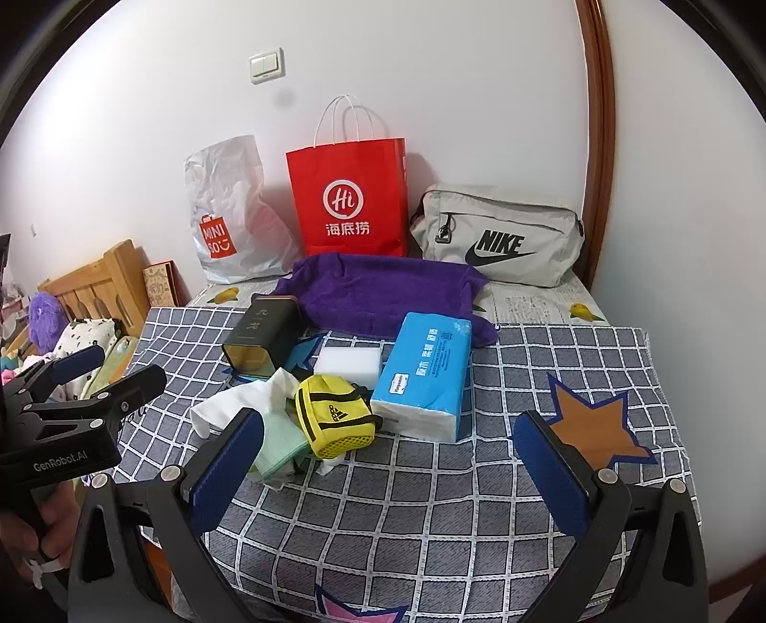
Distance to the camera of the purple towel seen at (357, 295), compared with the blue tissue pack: farther.
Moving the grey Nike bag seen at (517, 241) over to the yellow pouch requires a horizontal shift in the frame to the left.
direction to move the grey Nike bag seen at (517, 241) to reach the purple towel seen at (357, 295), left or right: left
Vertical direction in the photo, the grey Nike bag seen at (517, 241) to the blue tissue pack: down.
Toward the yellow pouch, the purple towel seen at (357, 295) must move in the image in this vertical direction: down.
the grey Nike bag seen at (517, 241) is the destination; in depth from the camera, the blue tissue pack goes farther
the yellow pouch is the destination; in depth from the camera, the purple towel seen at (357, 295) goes closer
